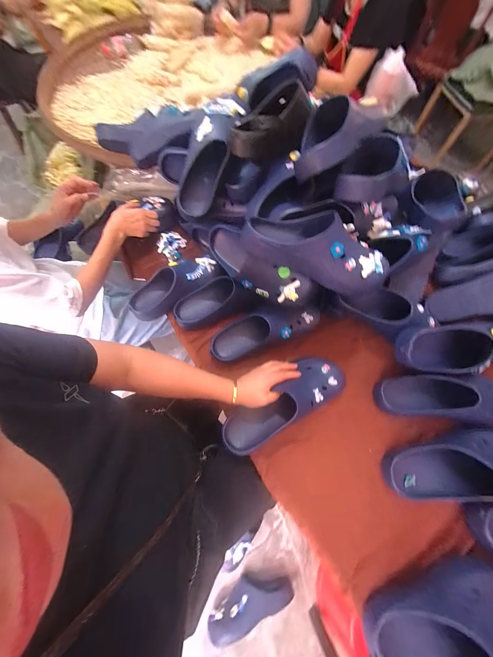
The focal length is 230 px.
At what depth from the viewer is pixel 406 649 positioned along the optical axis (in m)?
0.383

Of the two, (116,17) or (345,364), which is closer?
(345,364)

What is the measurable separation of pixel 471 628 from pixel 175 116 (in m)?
1.163

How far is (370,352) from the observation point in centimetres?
62.0

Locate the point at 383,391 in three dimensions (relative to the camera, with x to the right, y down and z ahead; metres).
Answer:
(0.313, 0.144, 0.537)

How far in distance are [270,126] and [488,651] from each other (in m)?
0.925

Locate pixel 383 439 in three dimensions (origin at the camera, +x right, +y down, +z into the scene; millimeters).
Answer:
(307, 250, 527)

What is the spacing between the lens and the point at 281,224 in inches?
19.09

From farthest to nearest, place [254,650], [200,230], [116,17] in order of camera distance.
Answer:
[116,17] → [254,650] → [200,230]

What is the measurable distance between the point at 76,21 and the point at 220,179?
1.827 metres

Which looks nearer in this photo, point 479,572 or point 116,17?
point 479,572

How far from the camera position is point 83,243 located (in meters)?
0.717

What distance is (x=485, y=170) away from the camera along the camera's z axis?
73.02 inches

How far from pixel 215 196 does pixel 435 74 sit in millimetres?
2131

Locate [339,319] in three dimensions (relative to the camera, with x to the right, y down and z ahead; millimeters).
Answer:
(243, -24, 611)

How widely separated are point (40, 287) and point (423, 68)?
2.519 metres

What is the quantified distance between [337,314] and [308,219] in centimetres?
25.3

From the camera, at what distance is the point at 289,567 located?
91.8cm

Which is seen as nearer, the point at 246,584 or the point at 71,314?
the point at 71,314

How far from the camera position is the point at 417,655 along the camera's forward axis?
1.231 feet

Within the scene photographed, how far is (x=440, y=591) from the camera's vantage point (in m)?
0.393

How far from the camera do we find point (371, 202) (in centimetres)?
48.8

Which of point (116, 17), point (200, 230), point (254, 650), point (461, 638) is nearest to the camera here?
point (461, 638)
